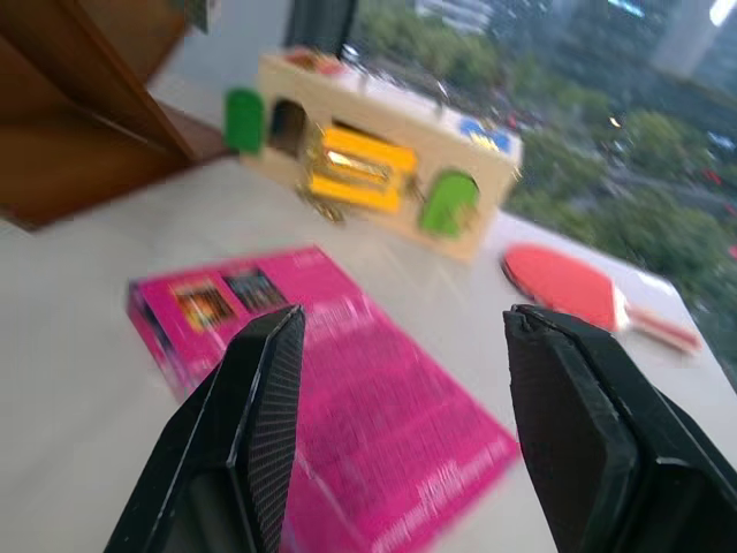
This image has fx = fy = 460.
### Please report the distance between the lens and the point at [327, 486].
Approximately 8.1 in

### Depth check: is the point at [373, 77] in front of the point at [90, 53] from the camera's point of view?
No

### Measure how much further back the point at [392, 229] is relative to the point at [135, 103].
Approximately 3.4 in

